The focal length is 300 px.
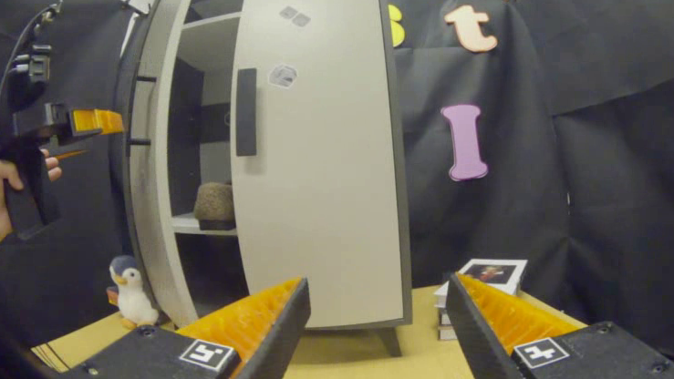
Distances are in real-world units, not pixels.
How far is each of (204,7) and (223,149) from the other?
44.7cm

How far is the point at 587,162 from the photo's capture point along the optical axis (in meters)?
0.760

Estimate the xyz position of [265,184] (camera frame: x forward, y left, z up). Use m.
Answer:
(0.425, 0.106, 0.007)

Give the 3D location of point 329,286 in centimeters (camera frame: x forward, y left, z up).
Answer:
(44.0, 1.5, -17.4)

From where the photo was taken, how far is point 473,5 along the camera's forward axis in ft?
2.981

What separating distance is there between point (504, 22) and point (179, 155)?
1.309 m

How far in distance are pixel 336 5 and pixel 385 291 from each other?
0.553 metres

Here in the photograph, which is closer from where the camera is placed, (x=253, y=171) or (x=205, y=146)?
(x=253, y=171)

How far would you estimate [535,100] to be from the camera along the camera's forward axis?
87.5 cm

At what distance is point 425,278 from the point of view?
3.203 ft

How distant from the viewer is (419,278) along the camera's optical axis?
3.204ft

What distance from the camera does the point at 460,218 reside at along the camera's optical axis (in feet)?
3.115

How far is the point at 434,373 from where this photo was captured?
1.365 feet

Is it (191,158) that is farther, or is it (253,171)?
(191,158)

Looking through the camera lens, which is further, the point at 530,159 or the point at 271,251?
the point at 530,159

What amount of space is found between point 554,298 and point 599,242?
1.181 feet

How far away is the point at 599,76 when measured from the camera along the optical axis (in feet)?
2.006
